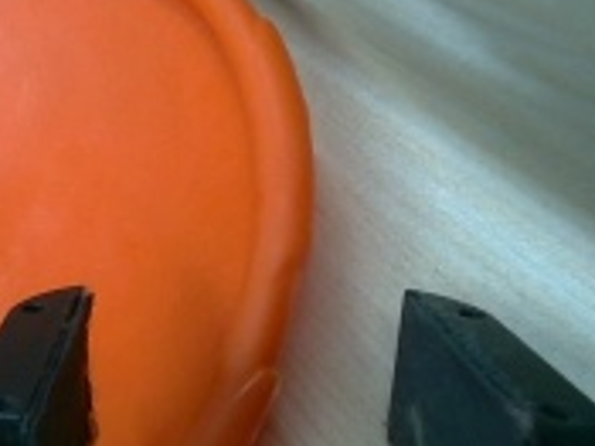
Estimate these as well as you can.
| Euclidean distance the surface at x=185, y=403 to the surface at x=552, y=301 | 57 millimeters |
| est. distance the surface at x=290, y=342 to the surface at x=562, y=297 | 41 millimeters |
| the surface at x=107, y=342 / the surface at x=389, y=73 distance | 68 millimeters |
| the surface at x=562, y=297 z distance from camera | 112 millimeters |
